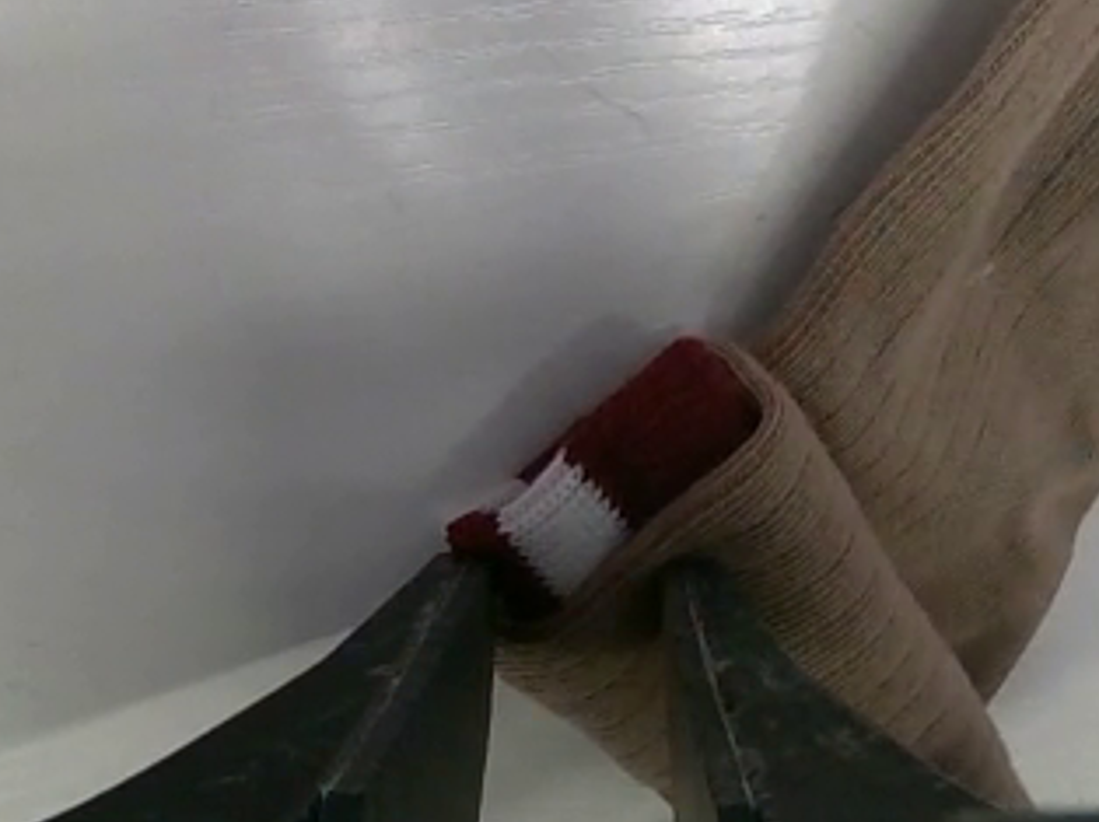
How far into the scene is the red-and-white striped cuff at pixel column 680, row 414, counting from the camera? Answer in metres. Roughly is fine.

0.15 m

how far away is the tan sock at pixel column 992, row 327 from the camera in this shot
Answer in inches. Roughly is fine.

6 in

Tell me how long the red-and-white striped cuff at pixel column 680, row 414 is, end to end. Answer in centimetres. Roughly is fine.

3 cm

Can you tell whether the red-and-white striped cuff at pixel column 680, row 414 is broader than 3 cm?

No

